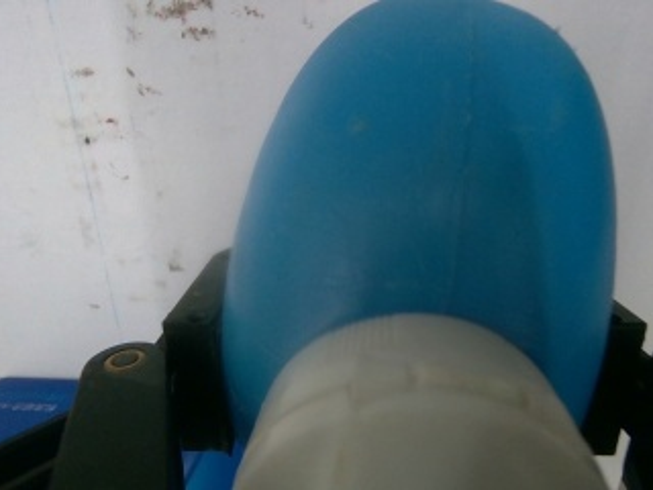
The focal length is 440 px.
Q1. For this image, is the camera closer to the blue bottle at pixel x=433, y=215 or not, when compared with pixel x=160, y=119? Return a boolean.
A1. True

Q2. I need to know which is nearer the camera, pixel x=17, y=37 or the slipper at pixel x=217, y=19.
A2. The camera can't see the slipper from here.

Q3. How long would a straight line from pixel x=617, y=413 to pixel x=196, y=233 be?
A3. Roughly 8.1 inches

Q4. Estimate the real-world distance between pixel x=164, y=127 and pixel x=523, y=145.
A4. Roughly 7.7 inches

